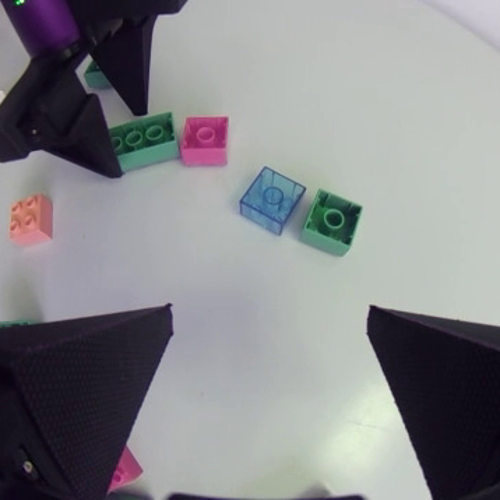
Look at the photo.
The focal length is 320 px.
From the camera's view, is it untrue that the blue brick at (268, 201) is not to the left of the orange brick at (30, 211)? no
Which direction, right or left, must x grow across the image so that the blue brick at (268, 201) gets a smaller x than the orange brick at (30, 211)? left
